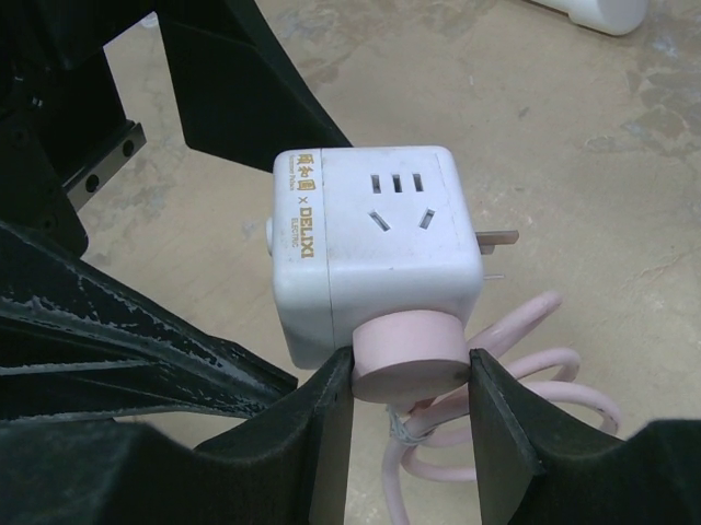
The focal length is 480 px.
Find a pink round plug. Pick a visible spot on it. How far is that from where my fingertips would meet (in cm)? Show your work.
Where the fingertips would meet: at (413, 353), depth ≈ 14.8 cm
Pink round plug: at (409, 343), depth ≈ 12.7 cm
Forward = object depth - fingertip depth = 12.7 - 14.8 = -2.1 cm
Right of the fingertips ≈ -0.1 cm
Down from the fingertips ≈ -0.6 cm
Straight-line distance = √(forward² + right² + down²) = √((-2.1)² + (-0.1)² + (-0.6)²) = 2.2 cm
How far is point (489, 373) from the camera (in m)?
0.114
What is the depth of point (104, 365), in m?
0.112
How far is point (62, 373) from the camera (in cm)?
11.3
